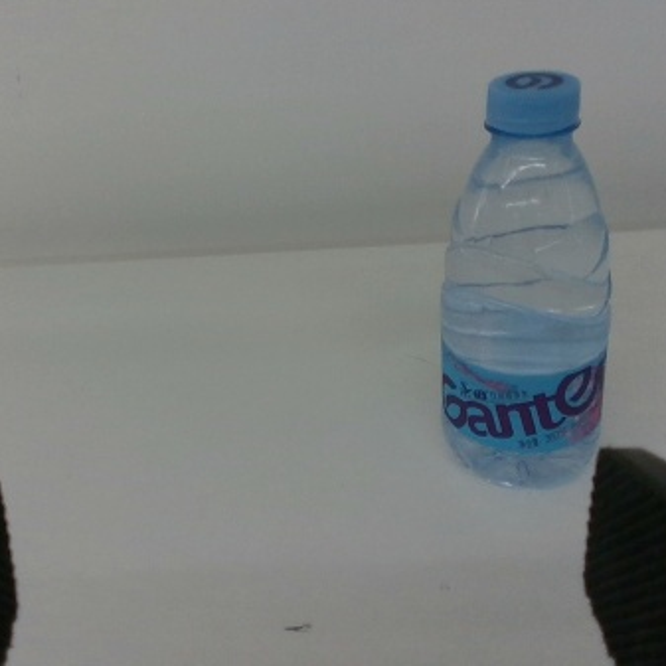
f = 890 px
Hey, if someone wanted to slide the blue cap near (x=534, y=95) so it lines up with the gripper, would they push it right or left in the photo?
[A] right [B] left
B
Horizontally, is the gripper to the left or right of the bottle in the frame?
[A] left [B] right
A
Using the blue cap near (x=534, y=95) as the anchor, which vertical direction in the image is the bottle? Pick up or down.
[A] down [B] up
A
